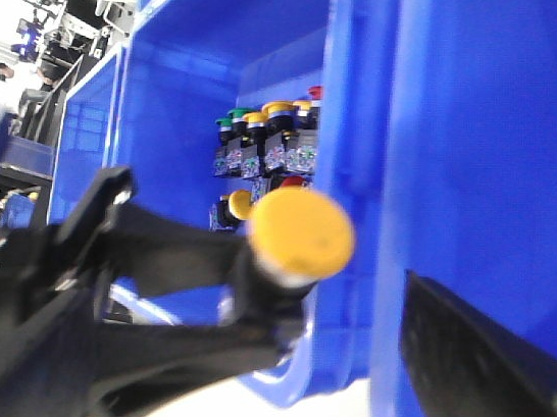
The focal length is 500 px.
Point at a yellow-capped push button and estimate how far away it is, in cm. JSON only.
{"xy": [303, 236], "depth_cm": 17.1}
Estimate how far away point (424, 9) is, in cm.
22.4
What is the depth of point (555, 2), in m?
0.255
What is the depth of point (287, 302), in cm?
19.8
